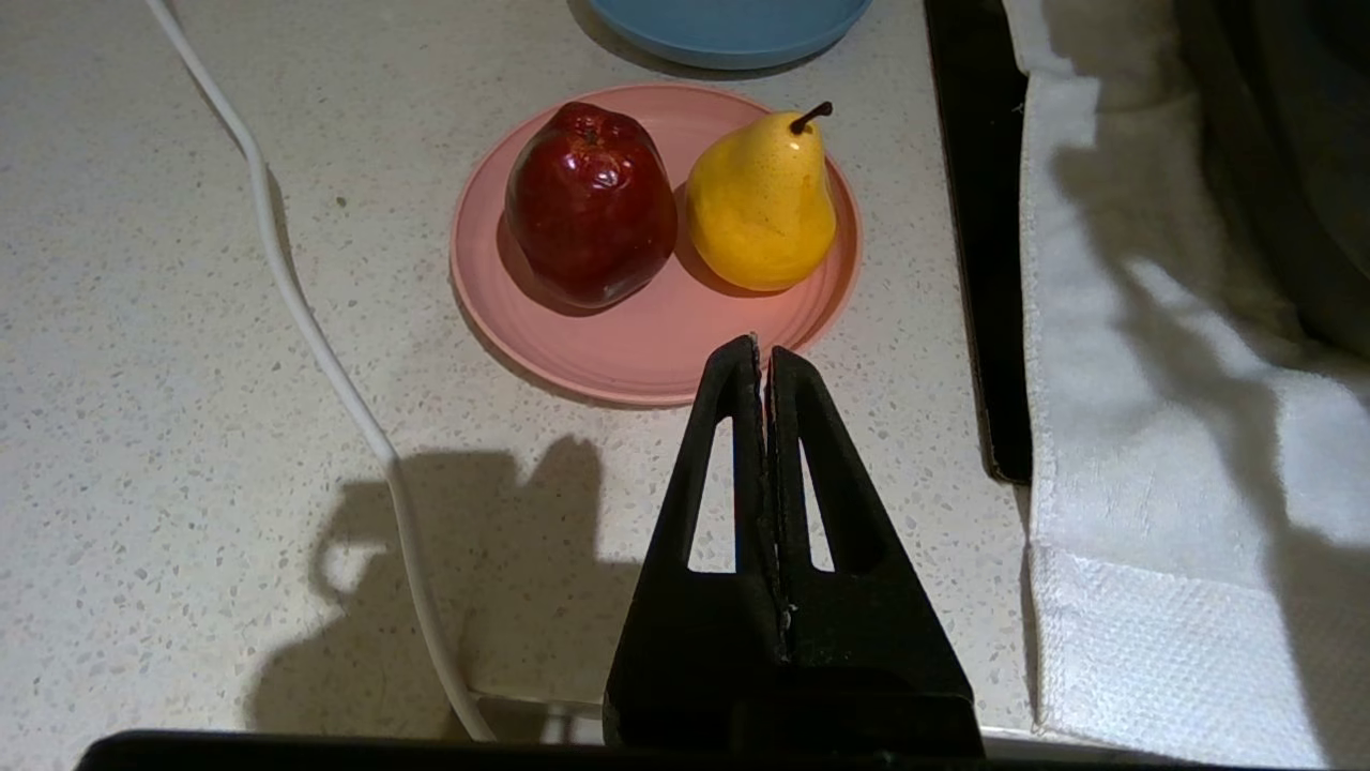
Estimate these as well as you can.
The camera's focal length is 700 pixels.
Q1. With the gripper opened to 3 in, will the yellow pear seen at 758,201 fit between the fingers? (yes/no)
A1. Yes

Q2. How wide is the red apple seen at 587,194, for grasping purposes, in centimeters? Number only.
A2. 6.8

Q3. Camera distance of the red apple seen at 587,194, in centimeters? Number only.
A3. 27.2

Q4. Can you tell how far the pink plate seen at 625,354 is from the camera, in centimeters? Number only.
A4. 32.4

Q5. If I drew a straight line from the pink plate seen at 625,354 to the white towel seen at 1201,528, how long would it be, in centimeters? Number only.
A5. 25.8

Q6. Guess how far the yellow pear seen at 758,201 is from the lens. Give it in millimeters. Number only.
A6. 292

